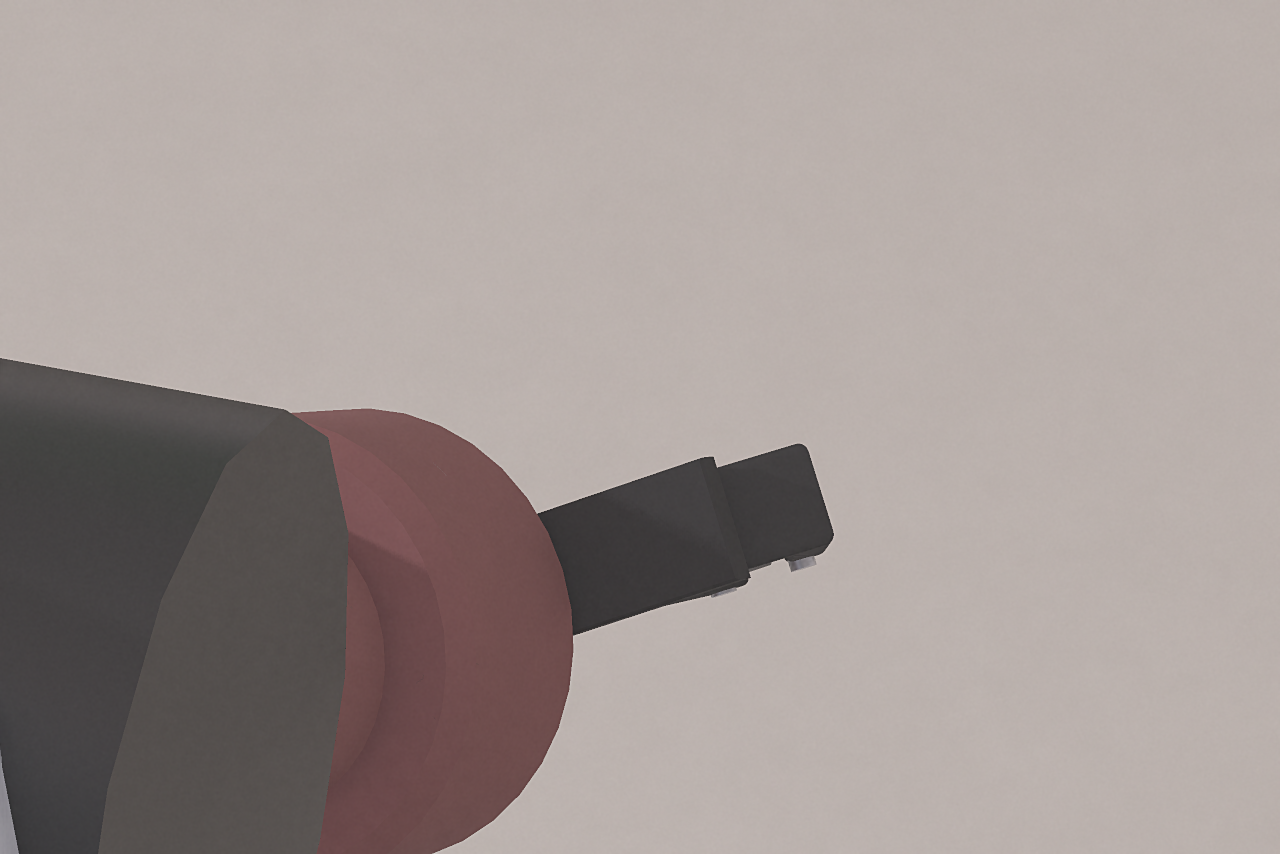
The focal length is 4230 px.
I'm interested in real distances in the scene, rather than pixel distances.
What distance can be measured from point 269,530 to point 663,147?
5.693 ft

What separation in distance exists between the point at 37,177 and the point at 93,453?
5.755 feet

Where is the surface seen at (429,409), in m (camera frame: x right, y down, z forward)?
(-0.105, -0.009, 2.106)

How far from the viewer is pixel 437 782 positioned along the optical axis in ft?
2.125

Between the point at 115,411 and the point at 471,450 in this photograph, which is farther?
the point at 471,450

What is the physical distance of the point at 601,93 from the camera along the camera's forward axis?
2291 mm

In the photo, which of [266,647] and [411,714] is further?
[411,714]

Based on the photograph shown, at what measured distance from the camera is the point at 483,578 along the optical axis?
653mm

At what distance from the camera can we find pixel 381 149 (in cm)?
225.5

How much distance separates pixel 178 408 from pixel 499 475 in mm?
162

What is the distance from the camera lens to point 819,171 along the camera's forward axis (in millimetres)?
2242

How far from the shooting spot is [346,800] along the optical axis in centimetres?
65.1

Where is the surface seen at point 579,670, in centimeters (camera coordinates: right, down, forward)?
(-2.8, 11.4, 197.4)

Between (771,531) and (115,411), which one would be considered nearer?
(115,411)

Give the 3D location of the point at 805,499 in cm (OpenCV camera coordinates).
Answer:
(2.7, 1.2, 68.3)

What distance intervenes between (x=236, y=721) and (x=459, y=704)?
11.7 centimetres

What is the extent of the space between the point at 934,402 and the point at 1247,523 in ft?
0.560

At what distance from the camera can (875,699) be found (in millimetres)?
1961

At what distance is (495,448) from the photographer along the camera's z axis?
6.840 ft

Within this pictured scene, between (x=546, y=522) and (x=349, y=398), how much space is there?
1.431 metres

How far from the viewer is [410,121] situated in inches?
89.47
